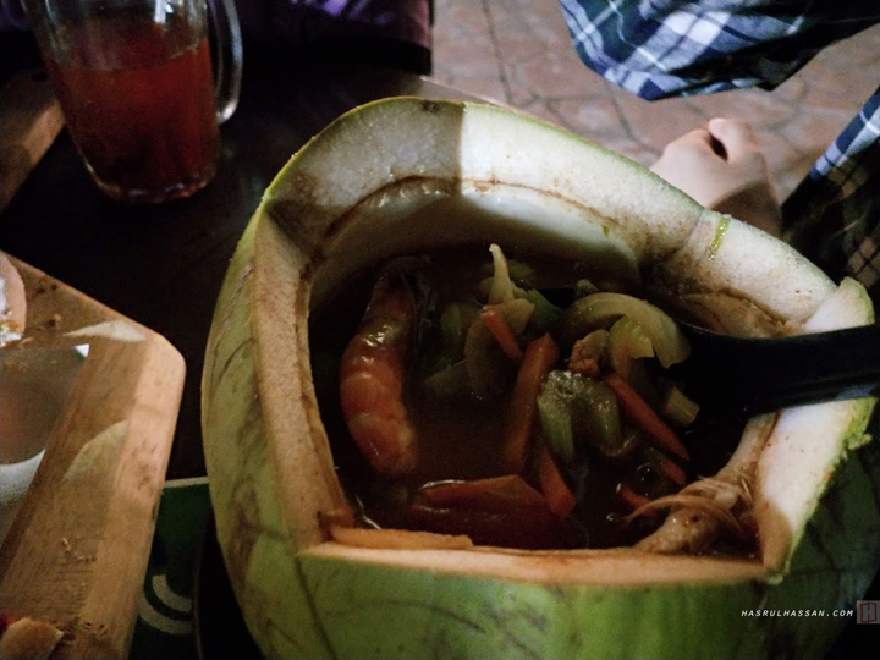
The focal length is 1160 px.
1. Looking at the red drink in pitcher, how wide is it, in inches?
Roughly 3 inches
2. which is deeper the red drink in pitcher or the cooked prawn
The red drink in pitcher
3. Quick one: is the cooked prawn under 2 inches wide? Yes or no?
Yes
